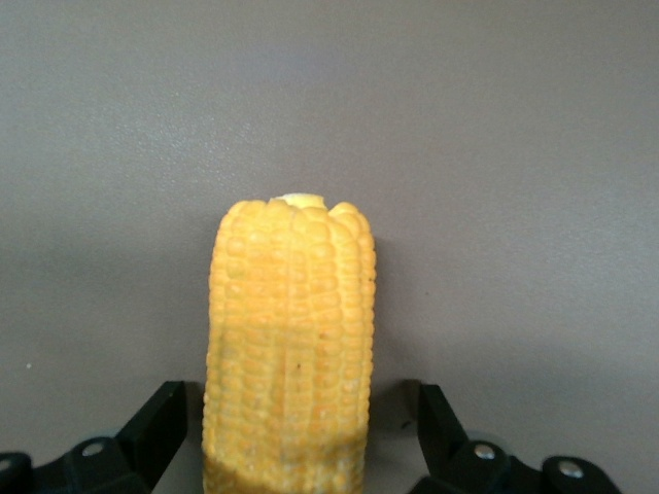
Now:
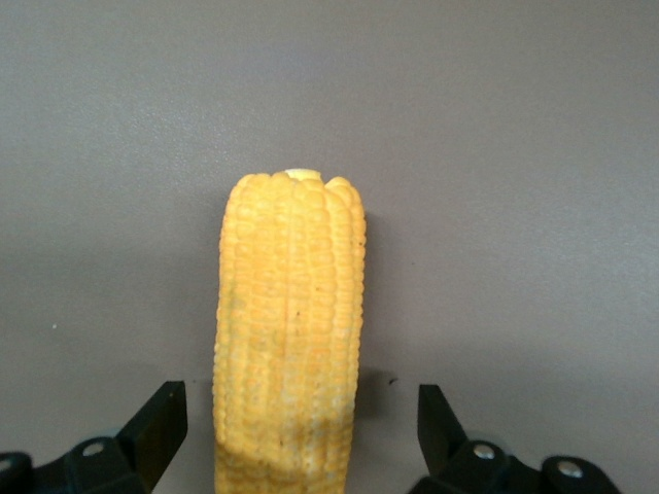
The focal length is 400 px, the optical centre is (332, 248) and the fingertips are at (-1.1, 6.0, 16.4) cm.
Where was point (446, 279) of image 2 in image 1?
[464, 311]
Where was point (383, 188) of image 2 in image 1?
[393, 210]
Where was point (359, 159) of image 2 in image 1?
[367, 177]
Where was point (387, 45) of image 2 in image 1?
[396, 52]
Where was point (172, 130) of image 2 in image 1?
[159, 147]
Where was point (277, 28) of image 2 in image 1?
[274, 33]
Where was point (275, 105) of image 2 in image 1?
[272, 119]
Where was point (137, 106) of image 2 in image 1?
[120, 121]
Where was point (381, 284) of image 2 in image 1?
[392, 317]
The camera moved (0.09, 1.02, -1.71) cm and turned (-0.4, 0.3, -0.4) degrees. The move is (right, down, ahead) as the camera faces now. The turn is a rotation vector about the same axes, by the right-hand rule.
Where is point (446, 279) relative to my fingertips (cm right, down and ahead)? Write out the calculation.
In image 1: (464, 311)
Lens distortion: small
With the camera's turn undone = (464, 311) rotated by (0.4, -0.3, 0.4) degrees = (461, 309)
Parallax in y = 309 − 279 = 30 px
Pixels from centre = 309 − 248 = 61 px
Depth = (focal length × move down − pixels from centre × move ahead) / parallax = (400 × 1.02 − 61 × (-1.71)) / 30 = (408 − (-104.31)) / 30 = 512.31 / 30 = 17.1 cm
Right of the camera = (x − centre x) × depth / focal length = (446 − 332) × 17.1 / 400 = 4.9 cm
Down from the camera = (y − centre y) × depth / focal length = (279 − 248) × 17.1 / 400 = 1.3 cm
Offset = (right, down, depth) − fingertips = (4.9, 1.3, 17.1) − (-1.1, 6.0, 16.4) = (6.0, -4.7, 0.7) cm
If I closed now, would that point be between the fingertips? no
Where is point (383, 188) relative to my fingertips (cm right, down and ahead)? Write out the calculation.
In image 1: (393, 210)
Lens distortion: small
With the camera's turn undone = (393, 210) rotated by (0.4, -0.3, 0.4) degrees = (391, 208)
Parallax in y = 208 − 188 = 20 px
Pixels from centre = 208 − 248 = -40 px
Depth = (focal length × move down − pixels from centre × move ahead) / parallax = (400 × 1.02 − (-40) × (-1.71)) / 20 = (408 − 68.4) / 20 = 339.6 / 20 = 17.0 cm
Right of the camera = (x − centre x) × depth / focal length = (383 − 332) × 17.0 / 400 = 2.2 cm
Down from the camera = (y − centre y) × depth / focal length = (188 − 248) × 17.0 / 400 = -2.5 cm
Offset = (right, down, depth) − fingertips = (2.2, -2.5, 17.0) − (-1.1, 6.0, 16.4) = (3.3, -8.5, 0.6) cm
If I closed now, would that point be between the fingertips? no
